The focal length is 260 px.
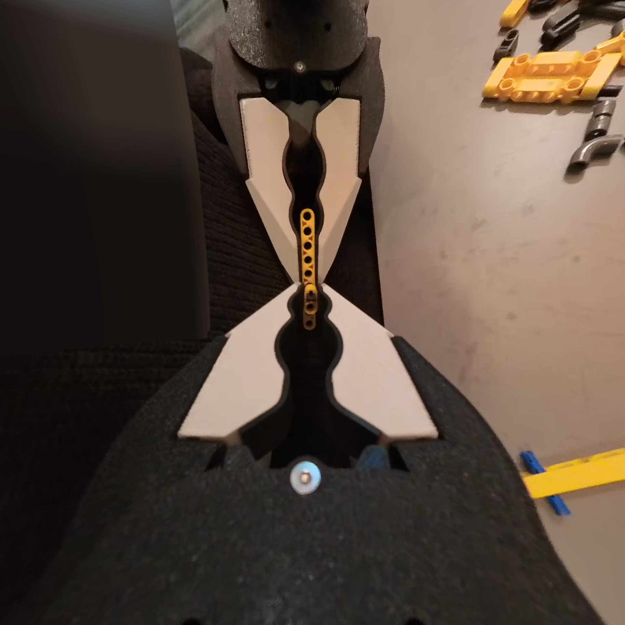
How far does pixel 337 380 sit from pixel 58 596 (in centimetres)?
6.5

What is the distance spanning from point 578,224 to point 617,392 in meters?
0.081

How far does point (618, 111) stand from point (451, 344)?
145 mm

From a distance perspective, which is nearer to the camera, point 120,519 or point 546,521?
point 120,519

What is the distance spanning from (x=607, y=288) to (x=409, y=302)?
0.087 metres

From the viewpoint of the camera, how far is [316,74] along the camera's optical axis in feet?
0.453

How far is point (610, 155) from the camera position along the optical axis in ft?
0.434

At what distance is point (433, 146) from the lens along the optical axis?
179 mm

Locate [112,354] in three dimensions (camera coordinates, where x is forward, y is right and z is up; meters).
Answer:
(0.100, -0.076, -0.016)

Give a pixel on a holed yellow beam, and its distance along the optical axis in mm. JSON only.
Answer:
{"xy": [308, 250], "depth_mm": 148}

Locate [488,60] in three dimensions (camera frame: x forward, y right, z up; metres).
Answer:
(0.174, 0.117, 0.168)

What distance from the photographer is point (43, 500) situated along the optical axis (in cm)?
7.7

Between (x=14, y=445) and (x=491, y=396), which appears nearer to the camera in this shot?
(x=14, y=445)

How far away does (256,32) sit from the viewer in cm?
13.3

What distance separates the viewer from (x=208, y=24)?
215.8 centimetres

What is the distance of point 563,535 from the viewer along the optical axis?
11.1cm

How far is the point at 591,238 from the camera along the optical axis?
0.422ft
